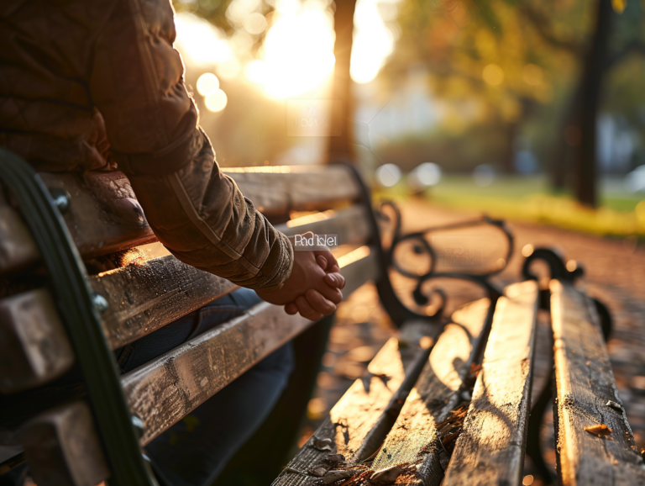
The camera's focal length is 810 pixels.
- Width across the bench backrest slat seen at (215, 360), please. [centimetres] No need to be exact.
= 8
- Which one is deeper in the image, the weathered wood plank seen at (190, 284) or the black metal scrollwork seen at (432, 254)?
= black metal scrollwork
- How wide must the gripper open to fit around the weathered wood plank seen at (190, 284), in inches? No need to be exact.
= 3
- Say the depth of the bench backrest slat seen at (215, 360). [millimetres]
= 1274
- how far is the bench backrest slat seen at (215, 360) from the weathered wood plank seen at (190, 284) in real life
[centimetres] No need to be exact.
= 13
